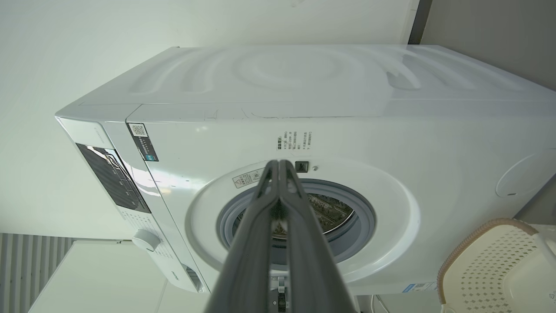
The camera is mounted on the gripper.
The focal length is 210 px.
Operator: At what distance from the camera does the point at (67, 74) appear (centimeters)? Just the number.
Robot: 82.2
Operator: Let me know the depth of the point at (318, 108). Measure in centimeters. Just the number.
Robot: 30.0
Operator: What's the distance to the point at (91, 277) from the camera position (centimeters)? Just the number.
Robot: 142.5
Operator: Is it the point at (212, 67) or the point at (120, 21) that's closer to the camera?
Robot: point at (212, 67)
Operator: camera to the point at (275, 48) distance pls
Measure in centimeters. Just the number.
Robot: 64.2
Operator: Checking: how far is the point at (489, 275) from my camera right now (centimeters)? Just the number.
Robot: 45.4
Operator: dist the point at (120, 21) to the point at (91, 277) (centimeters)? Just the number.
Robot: 167.0
